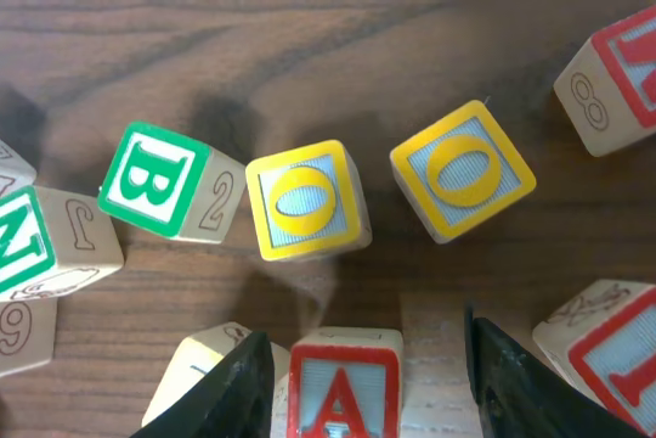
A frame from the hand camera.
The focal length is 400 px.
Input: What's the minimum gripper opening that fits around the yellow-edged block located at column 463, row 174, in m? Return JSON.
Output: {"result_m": 0.031}
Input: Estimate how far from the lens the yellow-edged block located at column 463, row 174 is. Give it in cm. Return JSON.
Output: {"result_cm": 10.7}
